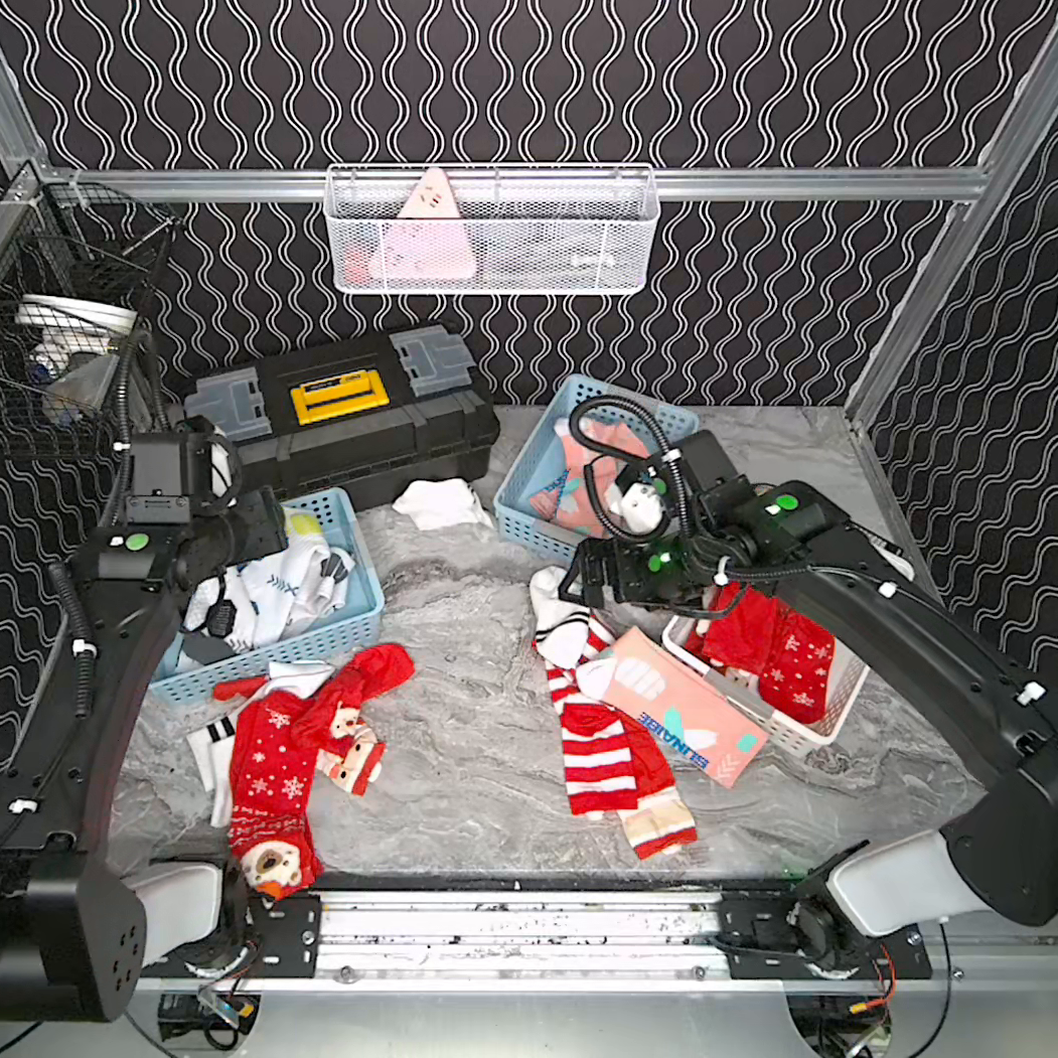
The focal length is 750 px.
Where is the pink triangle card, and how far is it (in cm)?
(428, 241), 88.2 cm
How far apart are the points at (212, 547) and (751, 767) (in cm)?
63.5
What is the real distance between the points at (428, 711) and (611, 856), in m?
0.26
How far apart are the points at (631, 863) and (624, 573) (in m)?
0.34
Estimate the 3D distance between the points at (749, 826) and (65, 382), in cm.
90.3
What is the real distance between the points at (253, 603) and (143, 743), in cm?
20.3
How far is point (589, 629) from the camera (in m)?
0.92
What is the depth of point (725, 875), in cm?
80.7
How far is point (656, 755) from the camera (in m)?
0.88
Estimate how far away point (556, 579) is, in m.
1.01
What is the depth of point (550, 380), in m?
1.24
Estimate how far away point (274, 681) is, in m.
0.89
